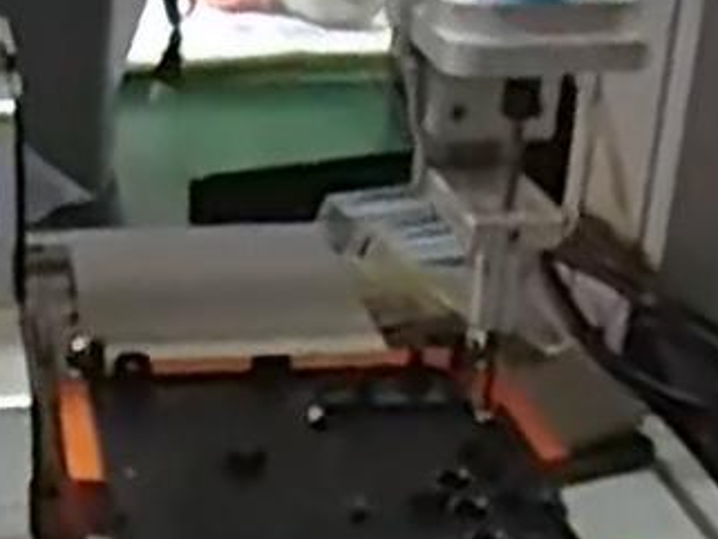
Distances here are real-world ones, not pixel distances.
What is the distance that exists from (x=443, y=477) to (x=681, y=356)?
0.662 feet

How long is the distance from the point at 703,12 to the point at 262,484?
282mm

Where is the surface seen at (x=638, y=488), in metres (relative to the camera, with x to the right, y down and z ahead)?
(0.104, 0.083, 0.647)

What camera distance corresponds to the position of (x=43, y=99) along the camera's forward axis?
1321mm

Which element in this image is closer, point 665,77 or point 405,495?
point 405,495

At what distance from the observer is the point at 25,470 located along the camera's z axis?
53.6cm

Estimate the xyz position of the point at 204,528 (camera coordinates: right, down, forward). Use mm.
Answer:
(-45, 77, 491)

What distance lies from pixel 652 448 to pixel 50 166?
2.626 feet

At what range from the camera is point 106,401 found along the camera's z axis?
578mm

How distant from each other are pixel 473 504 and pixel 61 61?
0.880 metres

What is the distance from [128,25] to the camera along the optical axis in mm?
1448

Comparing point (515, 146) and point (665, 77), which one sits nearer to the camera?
point (515, 146)

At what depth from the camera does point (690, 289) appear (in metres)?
0.713

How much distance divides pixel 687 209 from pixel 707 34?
0.232 feet

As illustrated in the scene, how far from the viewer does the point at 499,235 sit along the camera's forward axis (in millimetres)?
530

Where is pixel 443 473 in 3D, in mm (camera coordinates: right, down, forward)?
(26, 64, 532)

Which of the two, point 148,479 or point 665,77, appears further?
point 665,77

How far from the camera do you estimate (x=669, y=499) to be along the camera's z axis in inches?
25.47

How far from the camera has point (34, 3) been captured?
4.283ft

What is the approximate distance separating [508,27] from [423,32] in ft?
0.080

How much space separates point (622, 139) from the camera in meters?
0.745
